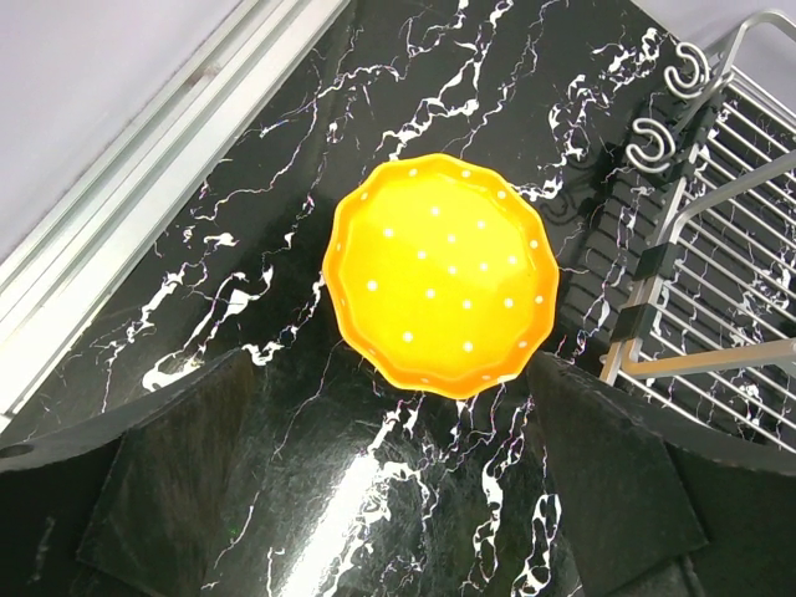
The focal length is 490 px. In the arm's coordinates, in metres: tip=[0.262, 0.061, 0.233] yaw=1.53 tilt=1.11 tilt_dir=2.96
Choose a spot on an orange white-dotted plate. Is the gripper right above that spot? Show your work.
Orange white-dotted plate: at (440, 270)
Going straight down, the gripper lands at: (313, 392)
Offset right in the image: about 0.096 m
Offset up in the image: about 0.098 m
Image right, in the arm's axes = (cos(yaw), sin(yaw)) = (cos(1.53), sin(1.53)) = (0.041, 0.999)
Image up, in the arm's axes = (-sin(yaw), cos(yaw)) = (-0.999, 0.041)
Move = offset right * image right + offset up * image up = 0.096 * (0.041, 0.999) + 0.098 * (-0.999, 0.041) = (-0.094, 0.100) m
Target = tip + move = (0.262, 0.061) + (-0.094, 0.100) = (0.168, 0.161) m
Length of the move = sqrt((-0.094)^2 + 0.100^2) = 0.137 m
Lined up (within 0.02 m)? 0.137 >= 0.02, so no
